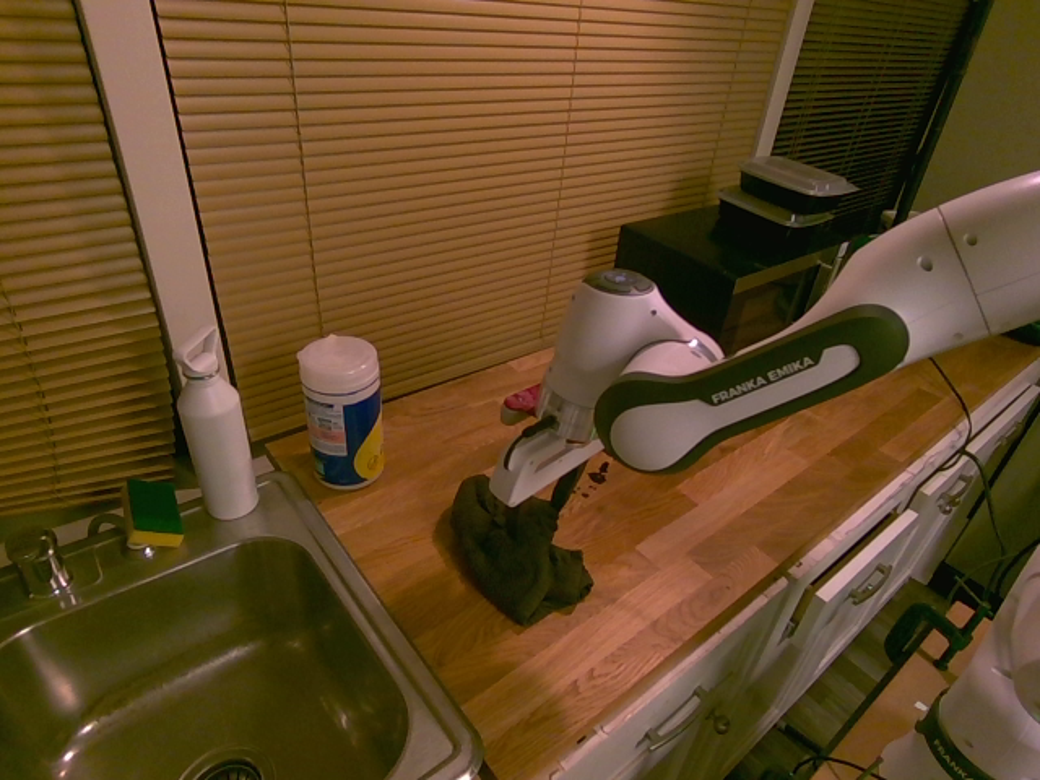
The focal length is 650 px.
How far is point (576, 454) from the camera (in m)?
0.76
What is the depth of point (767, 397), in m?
0.52
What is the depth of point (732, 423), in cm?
53.6
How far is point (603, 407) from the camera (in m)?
0.58
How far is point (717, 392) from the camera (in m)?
0.53
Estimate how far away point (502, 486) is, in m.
0.70
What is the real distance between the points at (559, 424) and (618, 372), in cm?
8.9
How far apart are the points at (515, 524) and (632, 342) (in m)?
0.28
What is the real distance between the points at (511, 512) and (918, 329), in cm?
46.6
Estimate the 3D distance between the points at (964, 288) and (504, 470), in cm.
43.5
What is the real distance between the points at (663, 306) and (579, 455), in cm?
22.0
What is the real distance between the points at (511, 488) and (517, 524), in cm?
10.3
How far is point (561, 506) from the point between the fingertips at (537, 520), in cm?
4.1
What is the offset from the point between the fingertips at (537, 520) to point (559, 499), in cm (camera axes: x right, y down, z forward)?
3.0, -2.4, 1.8
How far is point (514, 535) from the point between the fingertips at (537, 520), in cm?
4.9
